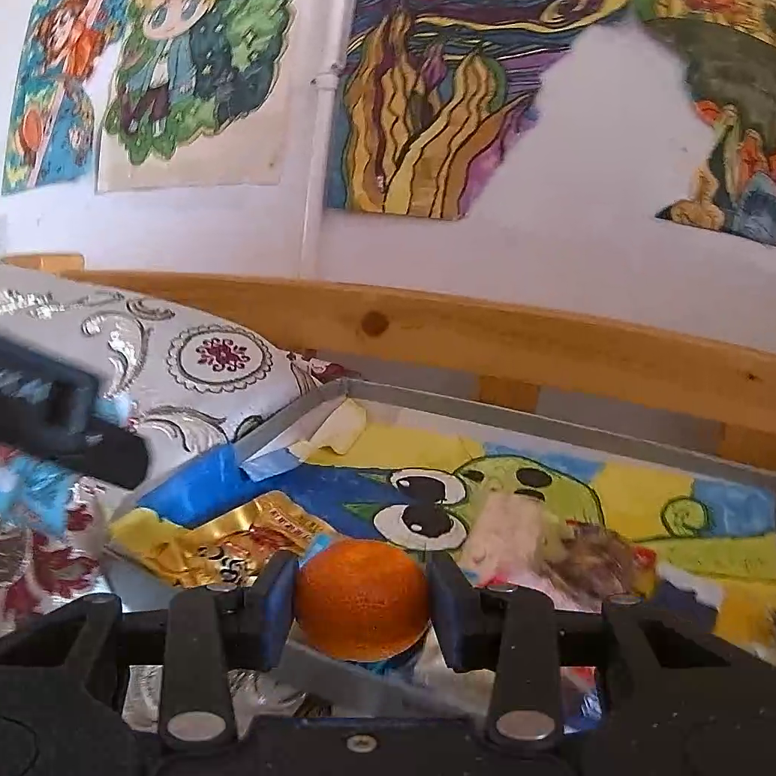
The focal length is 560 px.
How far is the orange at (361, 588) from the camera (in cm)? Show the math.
True span ≈ 2.9 cm
Edges: (361, 540), (361, 661)
Apparent span = 661 - 540 = 121 px
Depth = focal length * true span / apparent span = 560 * 2.9 / 121 = 13.4 cm
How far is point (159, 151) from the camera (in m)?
0.547
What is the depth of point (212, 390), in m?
0.359
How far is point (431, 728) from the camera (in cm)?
5.7
